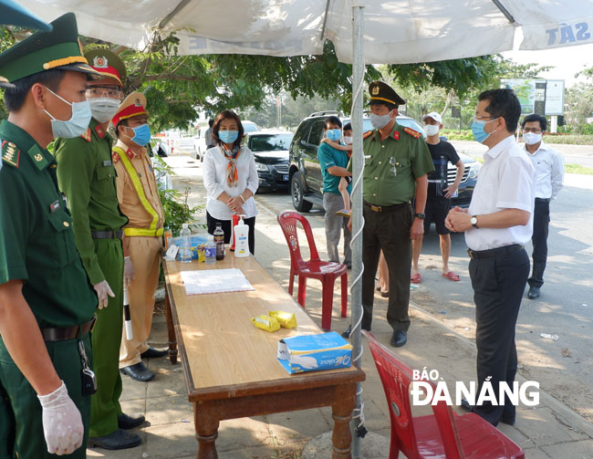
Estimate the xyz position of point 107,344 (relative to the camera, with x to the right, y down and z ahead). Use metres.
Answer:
(-1.21, 0.74, 3.28)

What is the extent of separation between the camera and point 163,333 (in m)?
5.09

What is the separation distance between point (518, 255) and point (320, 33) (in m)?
2.59

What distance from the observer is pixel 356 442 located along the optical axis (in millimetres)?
3006

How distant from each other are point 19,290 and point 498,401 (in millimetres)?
2992

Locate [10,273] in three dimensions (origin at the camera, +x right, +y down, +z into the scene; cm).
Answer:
(-90, 14, 161)

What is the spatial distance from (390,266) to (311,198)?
6149mm

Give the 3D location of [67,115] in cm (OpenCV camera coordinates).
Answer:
(-86, -43, 193)

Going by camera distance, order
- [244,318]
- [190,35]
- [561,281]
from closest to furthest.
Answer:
[244,318] < [190,35] < [561,281]

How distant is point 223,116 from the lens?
203 inches

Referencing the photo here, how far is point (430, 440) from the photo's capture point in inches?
96.3

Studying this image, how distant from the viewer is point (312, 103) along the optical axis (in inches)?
2344

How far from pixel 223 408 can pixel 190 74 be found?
542 cm

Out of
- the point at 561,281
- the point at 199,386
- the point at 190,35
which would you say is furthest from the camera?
the point at 561,281

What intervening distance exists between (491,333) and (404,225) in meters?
1.58

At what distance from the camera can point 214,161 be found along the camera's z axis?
528 centimetres

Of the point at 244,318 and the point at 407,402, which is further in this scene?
the point at 244,318

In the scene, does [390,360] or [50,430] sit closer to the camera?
[50,430]

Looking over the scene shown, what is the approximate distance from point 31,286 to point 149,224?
2.14 meters

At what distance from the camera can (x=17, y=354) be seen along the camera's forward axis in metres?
1.64

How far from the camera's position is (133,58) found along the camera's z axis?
245 inches

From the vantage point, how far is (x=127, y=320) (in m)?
3.90

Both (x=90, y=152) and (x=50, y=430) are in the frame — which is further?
(x=90, y=152)
